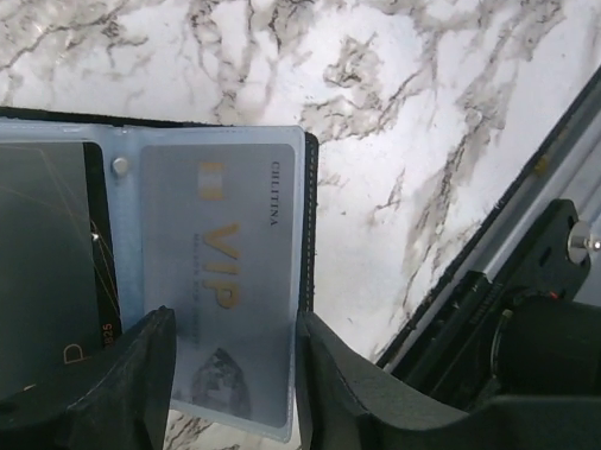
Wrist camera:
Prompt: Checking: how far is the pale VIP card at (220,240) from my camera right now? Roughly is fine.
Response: ~14 cm

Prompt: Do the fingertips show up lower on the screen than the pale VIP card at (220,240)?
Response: yes

